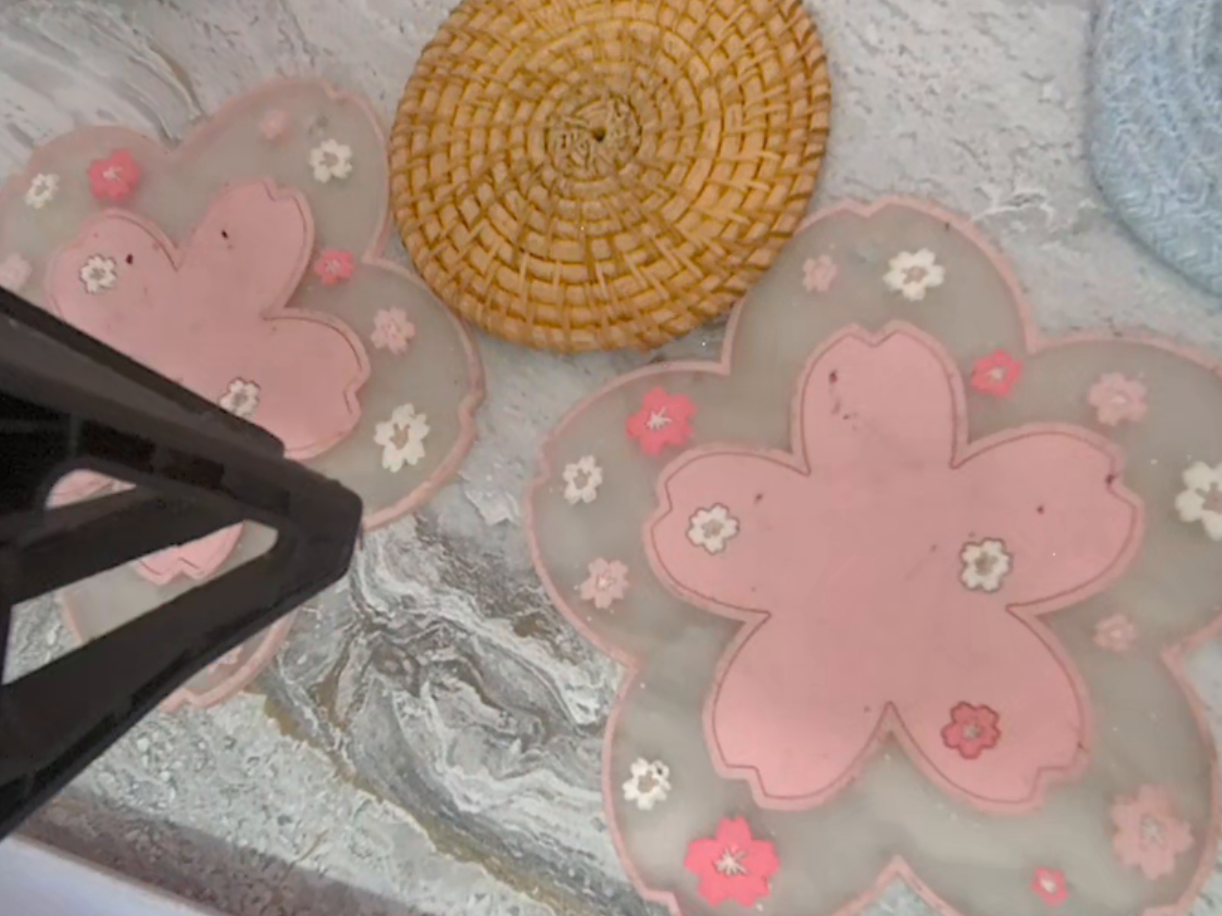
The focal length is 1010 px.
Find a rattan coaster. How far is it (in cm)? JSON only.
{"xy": [613, 103], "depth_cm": 24.2}
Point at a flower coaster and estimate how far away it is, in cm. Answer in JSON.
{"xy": [903, 533], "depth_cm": 21.4}
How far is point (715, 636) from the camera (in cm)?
21.8
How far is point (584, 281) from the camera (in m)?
0.235
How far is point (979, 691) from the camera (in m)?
0.204
